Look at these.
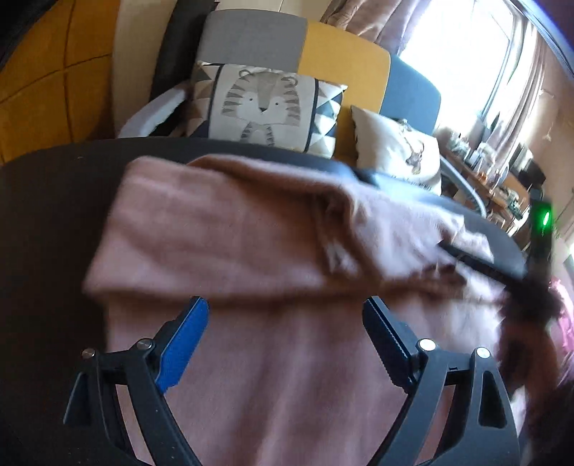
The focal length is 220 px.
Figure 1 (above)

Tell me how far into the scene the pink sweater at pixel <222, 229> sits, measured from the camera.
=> Around 16.6 centimeters.
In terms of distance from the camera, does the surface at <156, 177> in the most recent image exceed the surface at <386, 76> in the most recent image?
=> No.
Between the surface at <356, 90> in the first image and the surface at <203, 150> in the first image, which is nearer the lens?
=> The surface at <203, 150> in the first image.
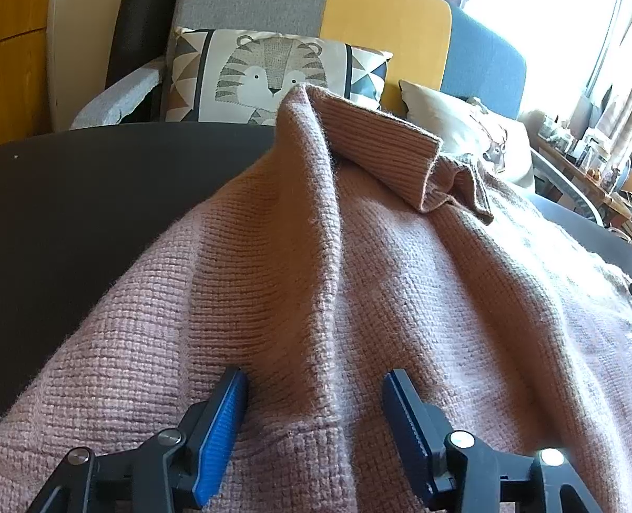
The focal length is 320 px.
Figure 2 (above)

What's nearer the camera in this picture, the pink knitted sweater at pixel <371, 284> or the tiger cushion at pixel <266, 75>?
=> The pink knitted sweater.
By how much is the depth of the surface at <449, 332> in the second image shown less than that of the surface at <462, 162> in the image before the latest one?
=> 85.0 centimeters.
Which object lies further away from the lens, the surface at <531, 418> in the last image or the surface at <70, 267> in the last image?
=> The surface at <70, 267> in the last image.
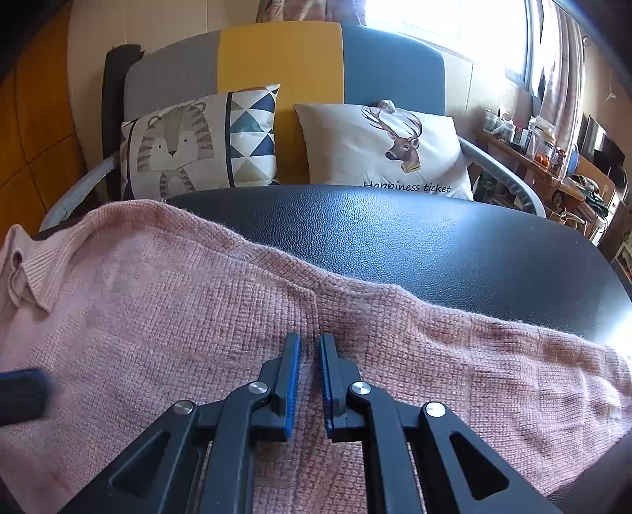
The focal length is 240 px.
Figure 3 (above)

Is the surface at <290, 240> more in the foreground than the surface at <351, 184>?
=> Yes.
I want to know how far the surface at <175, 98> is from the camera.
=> Around 51.2 centimeters.
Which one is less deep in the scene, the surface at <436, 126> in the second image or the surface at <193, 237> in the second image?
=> The surface at <193, 237> in the second image.
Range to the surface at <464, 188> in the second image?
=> Around 22.4 centimeters.
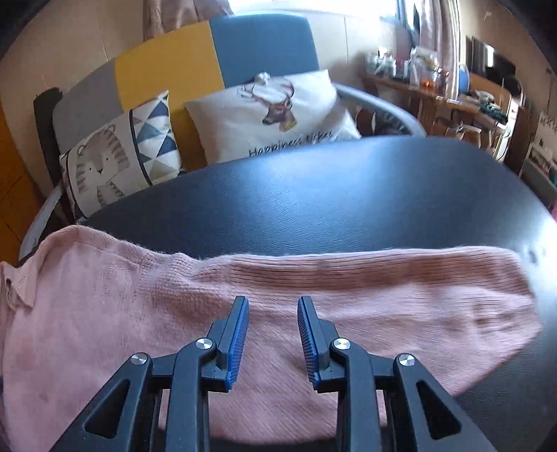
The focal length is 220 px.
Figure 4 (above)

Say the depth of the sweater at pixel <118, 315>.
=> Around 13.9 centimeters.
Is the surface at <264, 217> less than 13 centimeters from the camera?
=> No.
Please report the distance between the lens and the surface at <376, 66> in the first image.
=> Around 62.4 centimeters.
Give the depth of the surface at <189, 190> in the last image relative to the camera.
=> Around 27.2 centimeters.
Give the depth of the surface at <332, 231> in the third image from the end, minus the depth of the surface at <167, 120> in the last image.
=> -45.7 centimeters.
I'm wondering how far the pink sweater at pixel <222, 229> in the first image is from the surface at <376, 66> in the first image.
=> Around 93.2 centimeters.
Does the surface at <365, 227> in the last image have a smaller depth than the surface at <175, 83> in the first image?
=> Yes.
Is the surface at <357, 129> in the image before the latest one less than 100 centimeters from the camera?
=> Yes.
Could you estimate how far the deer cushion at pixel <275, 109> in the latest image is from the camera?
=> Around 58.7 centimeters.
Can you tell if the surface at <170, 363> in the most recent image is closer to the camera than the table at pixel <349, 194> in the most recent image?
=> Yes.
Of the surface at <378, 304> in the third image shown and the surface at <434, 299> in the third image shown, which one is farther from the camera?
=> The surface at <434, 299> in the third image shown.
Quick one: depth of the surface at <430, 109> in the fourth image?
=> Around 69.2 centimeters.
